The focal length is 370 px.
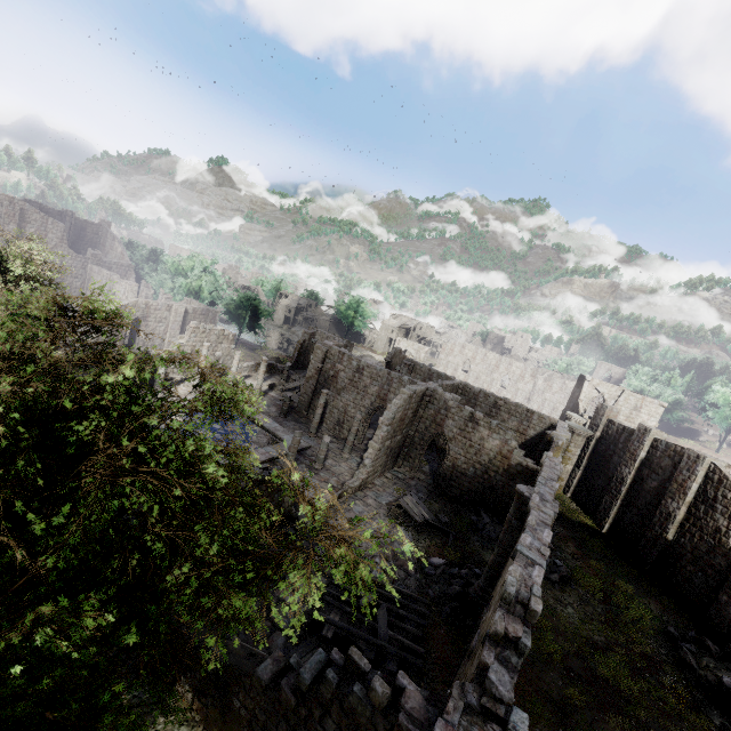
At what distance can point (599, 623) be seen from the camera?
17.8 m

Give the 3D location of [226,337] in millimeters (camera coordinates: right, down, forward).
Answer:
(-13372, -2696, 35219)

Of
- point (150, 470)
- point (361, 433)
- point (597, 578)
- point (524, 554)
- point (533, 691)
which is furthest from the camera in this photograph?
point (361, 433)

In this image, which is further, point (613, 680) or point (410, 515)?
point (410, 515)

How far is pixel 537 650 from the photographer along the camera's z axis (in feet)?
50.1

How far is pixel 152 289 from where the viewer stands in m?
59.8

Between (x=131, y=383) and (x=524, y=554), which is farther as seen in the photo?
(x=524, y=554)

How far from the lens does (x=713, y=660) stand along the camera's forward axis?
1656cm

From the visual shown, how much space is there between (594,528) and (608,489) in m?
3.12

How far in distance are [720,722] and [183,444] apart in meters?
22.3

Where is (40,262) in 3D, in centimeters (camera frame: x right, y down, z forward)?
(-1585, -504, 1783)

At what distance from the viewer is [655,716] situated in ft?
45.0

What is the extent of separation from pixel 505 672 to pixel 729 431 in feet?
261

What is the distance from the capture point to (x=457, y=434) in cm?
2639

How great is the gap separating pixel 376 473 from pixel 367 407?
21.0ft

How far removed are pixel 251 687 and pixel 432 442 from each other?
27.2 m

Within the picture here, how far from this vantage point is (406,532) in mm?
20984

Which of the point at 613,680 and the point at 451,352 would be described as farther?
the point at 451,352

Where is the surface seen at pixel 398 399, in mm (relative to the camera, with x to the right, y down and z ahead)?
(2181, 2257, 24484)

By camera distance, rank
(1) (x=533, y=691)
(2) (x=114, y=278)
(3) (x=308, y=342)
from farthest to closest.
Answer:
(2) (x=114, y=278) → (3) (x=308, y=342) → (1) (x=533, y=691)

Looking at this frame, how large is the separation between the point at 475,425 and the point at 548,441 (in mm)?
6208

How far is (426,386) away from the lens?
2723cm

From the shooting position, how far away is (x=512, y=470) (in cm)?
2455
